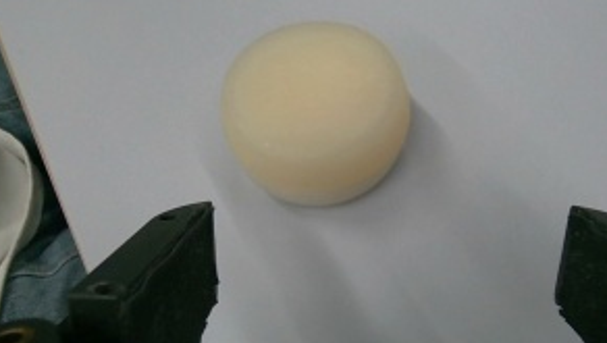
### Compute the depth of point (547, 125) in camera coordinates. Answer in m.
0.169 m

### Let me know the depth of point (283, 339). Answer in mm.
145 mm

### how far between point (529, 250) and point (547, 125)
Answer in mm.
54 mm

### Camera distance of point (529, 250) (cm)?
14.6 cm

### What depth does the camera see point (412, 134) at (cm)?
17.7 cm

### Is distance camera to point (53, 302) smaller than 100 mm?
no

